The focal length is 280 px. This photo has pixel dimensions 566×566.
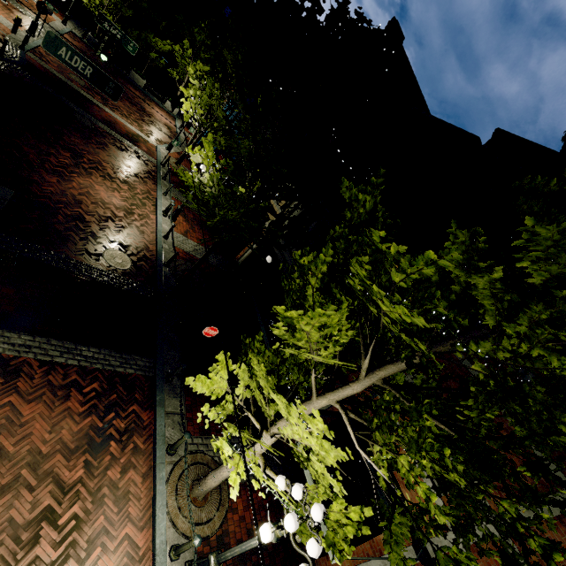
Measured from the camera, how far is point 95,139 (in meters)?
15.1

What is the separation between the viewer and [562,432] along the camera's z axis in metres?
3.26

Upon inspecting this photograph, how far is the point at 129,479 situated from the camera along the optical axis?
6340 mm

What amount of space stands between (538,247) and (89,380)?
29.2 ft

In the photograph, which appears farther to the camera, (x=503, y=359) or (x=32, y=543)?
(x=32, y=543)

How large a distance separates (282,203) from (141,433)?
11.6 metres

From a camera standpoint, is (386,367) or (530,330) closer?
(530,330)

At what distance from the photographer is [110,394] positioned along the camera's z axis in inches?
284

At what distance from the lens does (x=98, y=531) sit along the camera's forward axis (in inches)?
214

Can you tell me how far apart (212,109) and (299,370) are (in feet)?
62.5

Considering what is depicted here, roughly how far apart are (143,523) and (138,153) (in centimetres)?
1881

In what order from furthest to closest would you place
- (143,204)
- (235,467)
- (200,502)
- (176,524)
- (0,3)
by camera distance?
(0,3), (143,204), (200,502), (176,524), (235,467)

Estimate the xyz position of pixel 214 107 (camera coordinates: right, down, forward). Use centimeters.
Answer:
(-433, -1110, 1789)

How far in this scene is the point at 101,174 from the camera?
13.4 meters

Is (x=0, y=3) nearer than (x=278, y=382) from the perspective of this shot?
No

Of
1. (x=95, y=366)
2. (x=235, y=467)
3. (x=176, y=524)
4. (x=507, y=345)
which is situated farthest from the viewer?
(x=95, y=366)

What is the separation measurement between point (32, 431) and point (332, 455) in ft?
19.6

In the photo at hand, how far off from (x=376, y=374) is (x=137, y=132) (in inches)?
894

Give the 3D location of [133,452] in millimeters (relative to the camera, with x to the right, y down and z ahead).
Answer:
(-3560, 4046, 6762)

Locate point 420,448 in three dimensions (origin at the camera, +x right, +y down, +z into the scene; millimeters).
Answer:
(1713, 2066, 3525)

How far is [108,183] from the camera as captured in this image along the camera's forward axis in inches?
523

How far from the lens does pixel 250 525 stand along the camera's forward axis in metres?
7.50

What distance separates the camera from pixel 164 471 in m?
6.81
